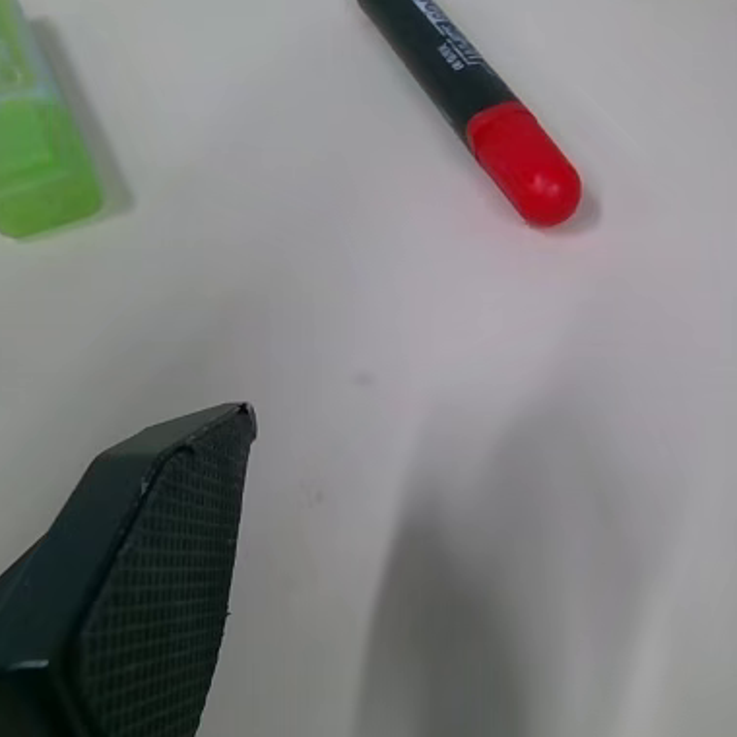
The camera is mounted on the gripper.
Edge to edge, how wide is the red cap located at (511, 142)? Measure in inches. 0.6 in
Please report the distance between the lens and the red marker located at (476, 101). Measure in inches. 7.6 in
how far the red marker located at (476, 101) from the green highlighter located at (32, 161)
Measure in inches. 4.3 in
